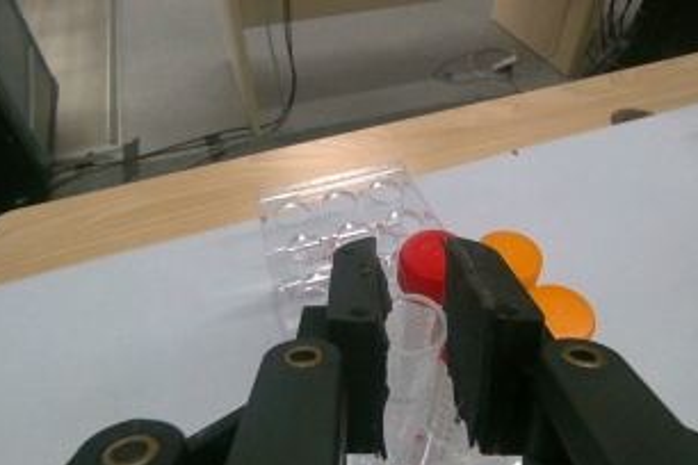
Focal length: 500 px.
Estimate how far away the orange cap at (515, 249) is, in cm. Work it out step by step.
Physical span ≈ 1.9 cm
Edge pixels: (496, 230), (538, 272)
Apparent span = √((538 - 496)² + (272 - 230)²) = 59 px
Distance = focal length × physical span / apparent span = 500 × 1.9 / 59 = 16.1 cm
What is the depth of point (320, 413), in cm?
6.1
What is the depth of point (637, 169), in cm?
36.8
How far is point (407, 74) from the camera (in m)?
1.830
